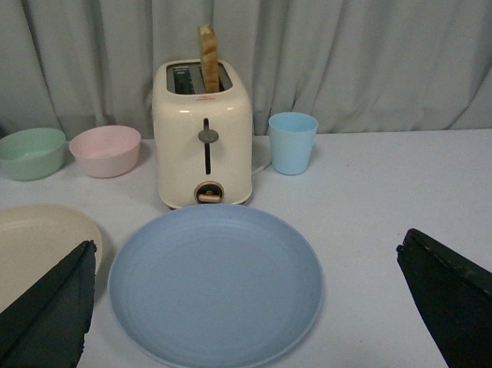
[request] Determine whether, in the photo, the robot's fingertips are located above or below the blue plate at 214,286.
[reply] In the photo, the robot's fingertips are above the blue plate at 214,286.
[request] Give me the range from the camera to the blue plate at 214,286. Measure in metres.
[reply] The blue plate at 214,286 sits about 0.407 m away.
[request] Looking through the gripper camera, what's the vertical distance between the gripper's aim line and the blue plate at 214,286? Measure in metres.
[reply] 0.254 m down.
